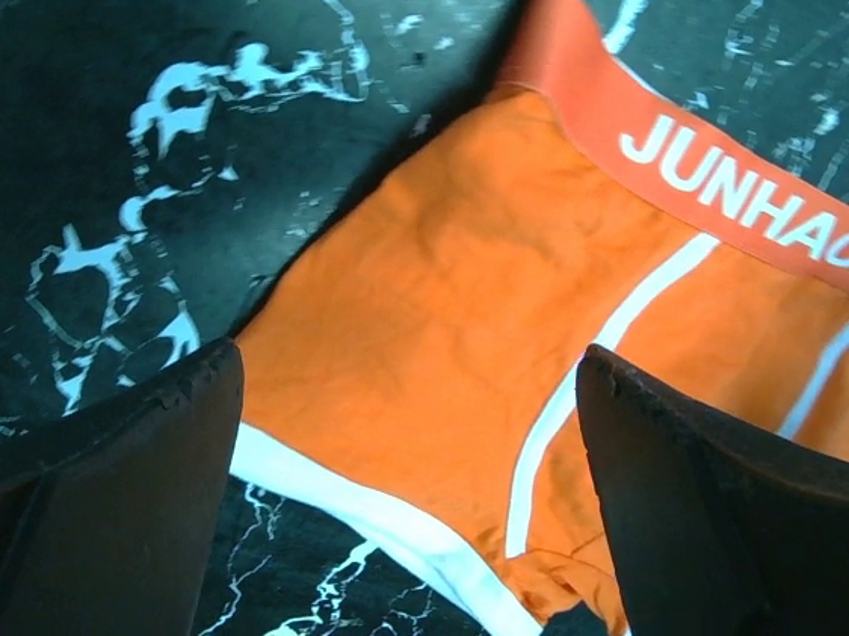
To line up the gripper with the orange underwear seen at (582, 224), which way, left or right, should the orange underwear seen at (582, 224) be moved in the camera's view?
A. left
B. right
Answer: A. left
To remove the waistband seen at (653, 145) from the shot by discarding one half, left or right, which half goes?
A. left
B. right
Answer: B. right
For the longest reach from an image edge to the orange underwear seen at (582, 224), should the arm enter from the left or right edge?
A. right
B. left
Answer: B. left
